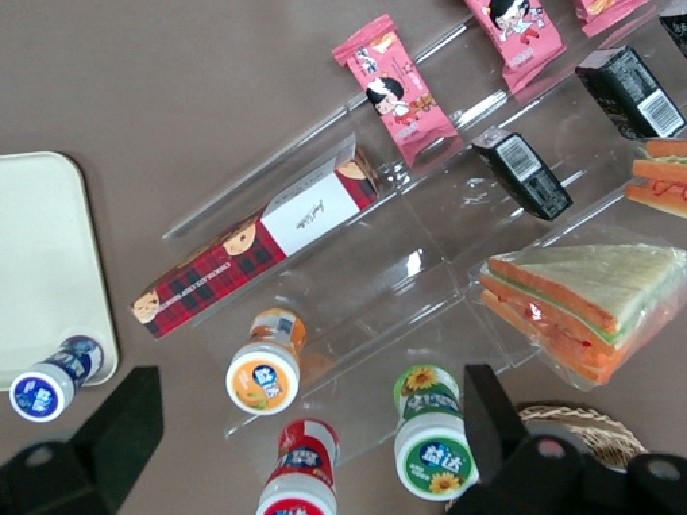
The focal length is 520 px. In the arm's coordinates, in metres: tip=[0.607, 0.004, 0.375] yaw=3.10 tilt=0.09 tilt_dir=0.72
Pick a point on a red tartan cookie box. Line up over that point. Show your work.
Red tartan cookie box: pixel (339, 189)
Where the gripper would land: (362, 192)
Offset right in the image ≈ -0.018 m
Offset up in the image ≈ 0.002 m
Image right, in the arm's axes = (cos(yaw), sin(yaw)) = (cos(3.10), sin(3.10)) = (-0.999, 0.042)
Image up, in the arm's axes = (-sin(yaw), cos(yaw)) = (-0.042, -0.999)
Move = offset right · image right + offset up · image up = -0.018 · (-0.999, 0.042) + 0.002 · (-0.042, -0.999) = (0.018, -0.003) m
Goal = tip + move = (0.607, 0.004) + (0.018, -0.003) = (0.625, 0.001) m
Distance to move = √(0.018² + (-0.003)²) = 0.018 m
Lined up to begin with (within 0.02 m)? 0.018 < 0.02, so yes
